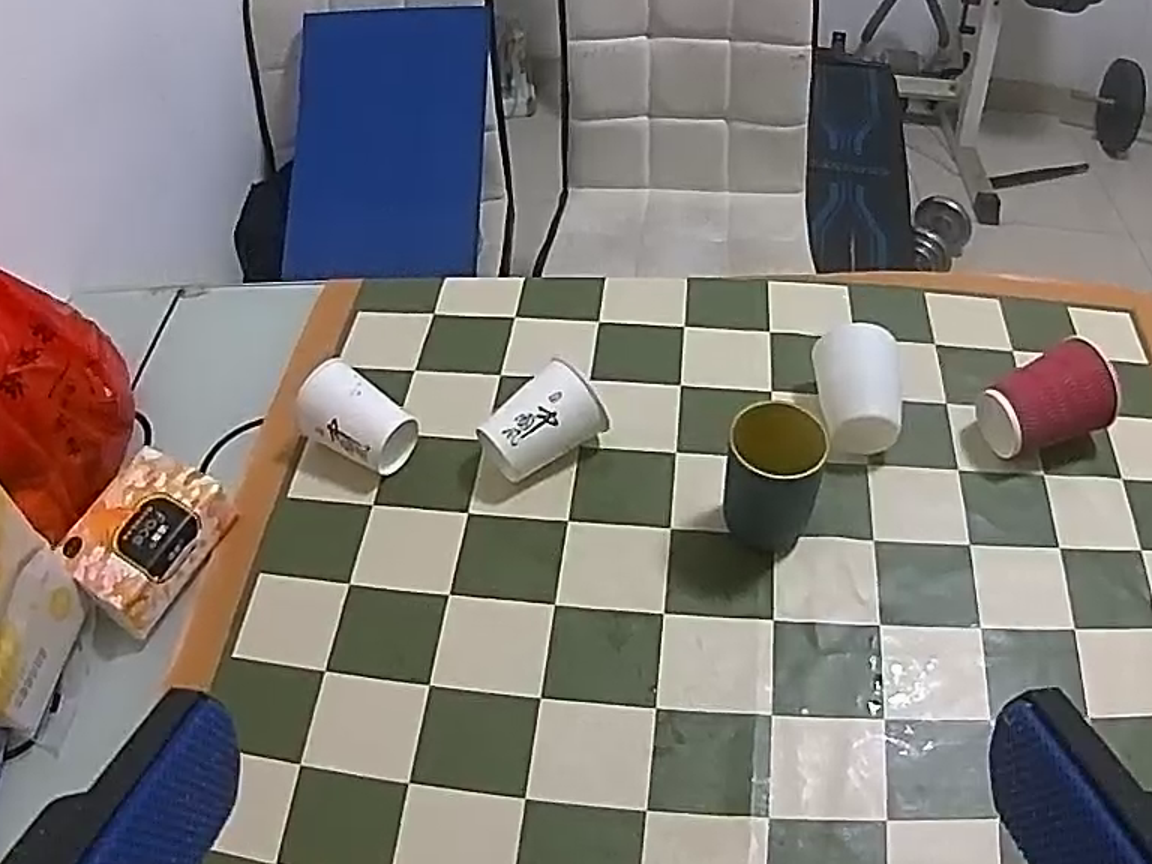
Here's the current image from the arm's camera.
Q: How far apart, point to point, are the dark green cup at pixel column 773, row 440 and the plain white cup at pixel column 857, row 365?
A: About 4.8 inches
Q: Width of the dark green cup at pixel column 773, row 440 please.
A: About 2.6 inches
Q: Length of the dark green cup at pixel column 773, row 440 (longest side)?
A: About 4.3 inches
